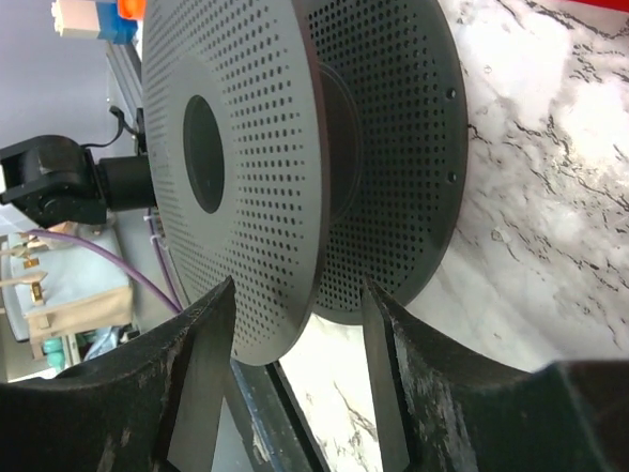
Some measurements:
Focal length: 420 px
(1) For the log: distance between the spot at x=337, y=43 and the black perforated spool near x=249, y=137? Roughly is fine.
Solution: About 8 centimeters.
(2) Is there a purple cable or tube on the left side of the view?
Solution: Yes, there is.
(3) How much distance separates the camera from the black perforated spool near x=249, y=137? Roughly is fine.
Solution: Its depth is about 15 centimeters.
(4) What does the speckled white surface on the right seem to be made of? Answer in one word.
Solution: Stone
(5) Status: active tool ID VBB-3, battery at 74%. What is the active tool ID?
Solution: The active tool ID is VBB-3.
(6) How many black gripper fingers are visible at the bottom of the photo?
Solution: Two
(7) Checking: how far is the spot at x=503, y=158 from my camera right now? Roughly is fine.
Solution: 14 centimeters or so.
